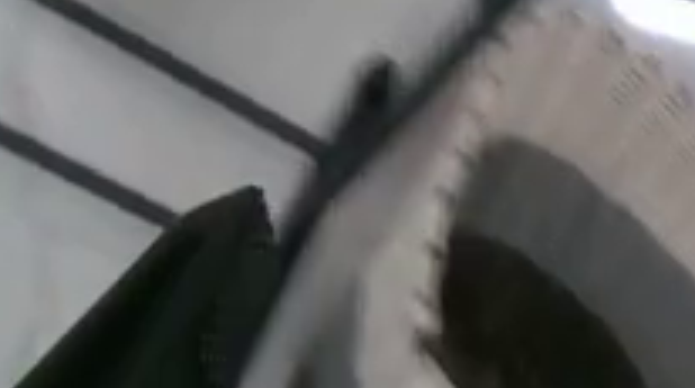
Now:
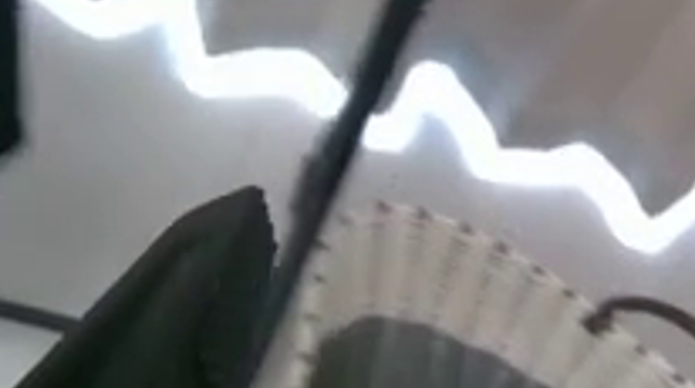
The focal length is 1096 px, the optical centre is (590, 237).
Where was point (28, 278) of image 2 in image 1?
[148, 10]
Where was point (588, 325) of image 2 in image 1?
out of view
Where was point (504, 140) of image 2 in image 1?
out of view
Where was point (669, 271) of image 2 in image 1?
out of view
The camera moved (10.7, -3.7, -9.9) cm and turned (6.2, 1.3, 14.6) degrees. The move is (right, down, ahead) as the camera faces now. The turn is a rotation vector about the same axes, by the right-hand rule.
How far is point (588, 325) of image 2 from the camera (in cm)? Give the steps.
Match in image 1: out of view, so can't triangulate
Depth by eye ~ 90.3 cm
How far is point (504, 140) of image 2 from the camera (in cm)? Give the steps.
Match in image 1: out of view, so can't triangulate
Depth by eye ~ 149.9 cm
